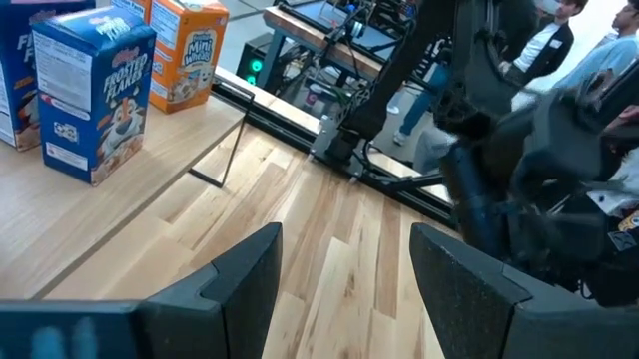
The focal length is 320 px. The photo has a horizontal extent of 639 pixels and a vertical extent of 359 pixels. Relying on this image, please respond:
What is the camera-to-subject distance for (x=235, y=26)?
11.478 feet

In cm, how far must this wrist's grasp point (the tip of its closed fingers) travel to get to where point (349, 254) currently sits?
45.9

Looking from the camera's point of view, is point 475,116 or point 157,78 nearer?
point 475,116

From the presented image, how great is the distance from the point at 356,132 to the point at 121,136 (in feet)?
1.591

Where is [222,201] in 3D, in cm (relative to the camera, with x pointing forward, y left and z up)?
(52.0, 16.0, -3.2)

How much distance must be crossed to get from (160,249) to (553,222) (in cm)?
43.8

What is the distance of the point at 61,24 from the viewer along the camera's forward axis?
20.2cm

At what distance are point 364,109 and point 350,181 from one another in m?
0.164

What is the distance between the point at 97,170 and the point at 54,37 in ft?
0.344

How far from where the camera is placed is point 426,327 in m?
0.505

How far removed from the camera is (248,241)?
0.088 m

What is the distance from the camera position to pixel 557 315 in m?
0.050

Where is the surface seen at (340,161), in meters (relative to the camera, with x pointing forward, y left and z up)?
(0.725, -0.043, 0.047)

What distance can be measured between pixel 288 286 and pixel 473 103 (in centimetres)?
33.0

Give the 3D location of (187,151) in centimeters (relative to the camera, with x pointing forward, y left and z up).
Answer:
(35.2, 14.7, 3.4)

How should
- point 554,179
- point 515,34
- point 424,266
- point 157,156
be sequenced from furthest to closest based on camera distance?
point 515,34, point 157,156, point 554,179, point 424,266

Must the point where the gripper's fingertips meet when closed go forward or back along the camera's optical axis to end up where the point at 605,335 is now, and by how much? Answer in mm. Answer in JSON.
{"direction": "back", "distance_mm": 68}

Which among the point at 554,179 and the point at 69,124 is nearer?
the point at 69,124

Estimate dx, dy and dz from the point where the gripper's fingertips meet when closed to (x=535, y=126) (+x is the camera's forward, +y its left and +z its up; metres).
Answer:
(0.141, -0.157, 0.063)

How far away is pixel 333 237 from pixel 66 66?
442 millimetres

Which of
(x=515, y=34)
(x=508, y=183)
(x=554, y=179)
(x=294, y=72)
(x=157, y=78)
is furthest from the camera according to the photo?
(x=294, y=72)

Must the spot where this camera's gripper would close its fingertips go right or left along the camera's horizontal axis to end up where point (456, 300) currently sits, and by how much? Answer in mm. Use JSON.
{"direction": "right", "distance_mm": 22}

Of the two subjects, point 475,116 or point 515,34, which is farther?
point 515,34

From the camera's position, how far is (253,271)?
0.073m

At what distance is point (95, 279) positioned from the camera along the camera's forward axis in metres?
0.356

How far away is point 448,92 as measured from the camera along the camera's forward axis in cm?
35.5

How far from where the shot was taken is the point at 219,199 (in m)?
0.521
